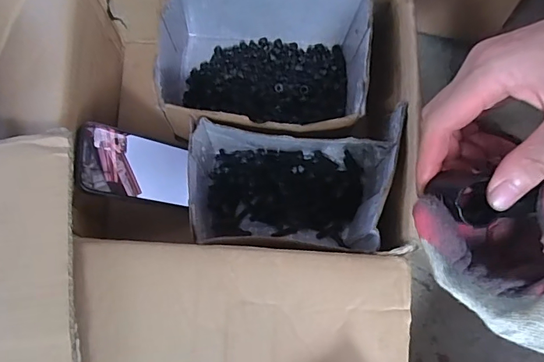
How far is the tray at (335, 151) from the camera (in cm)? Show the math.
Opposite edges: (187, 173), (395, 173)
Real span ~ 21.4 cm
Span in pixels = 395 - 187 = 208 px
Focal length ~ 420 px
Depth = focal length * real span / span in pixels = 420 * 21.4 / 208 = 43.2 cm
